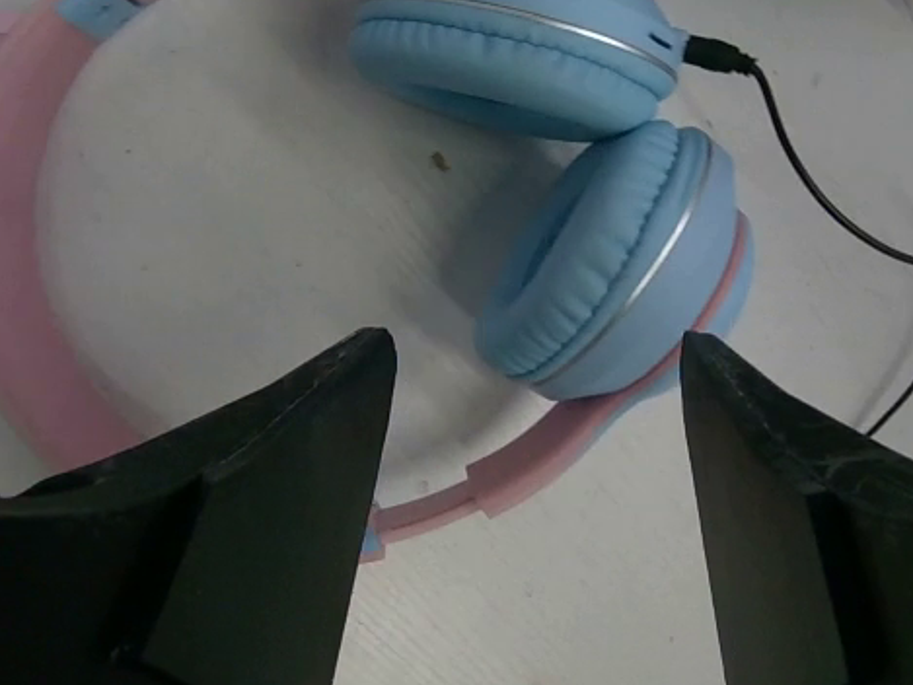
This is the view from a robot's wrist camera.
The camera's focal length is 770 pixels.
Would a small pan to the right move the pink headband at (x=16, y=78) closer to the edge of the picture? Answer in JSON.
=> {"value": "yes"}
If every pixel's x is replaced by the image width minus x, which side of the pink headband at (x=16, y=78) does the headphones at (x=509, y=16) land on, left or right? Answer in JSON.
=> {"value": "left"}
